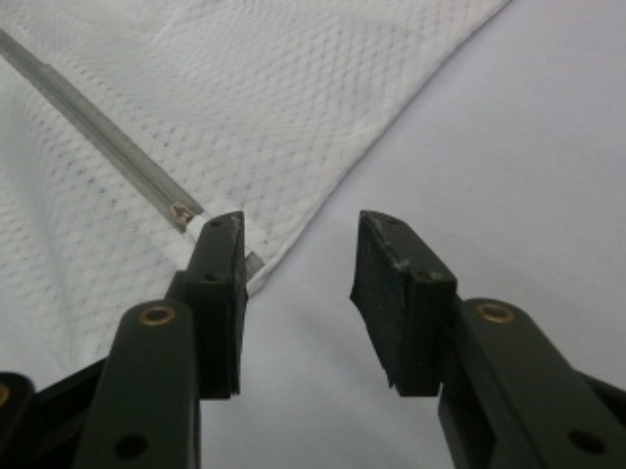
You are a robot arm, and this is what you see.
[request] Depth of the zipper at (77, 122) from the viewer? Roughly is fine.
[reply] 0.21 m.
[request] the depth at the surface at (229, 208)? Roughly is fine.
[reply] 0.18 m.
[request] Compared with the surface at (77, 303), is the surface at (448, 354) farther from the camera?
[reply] No.
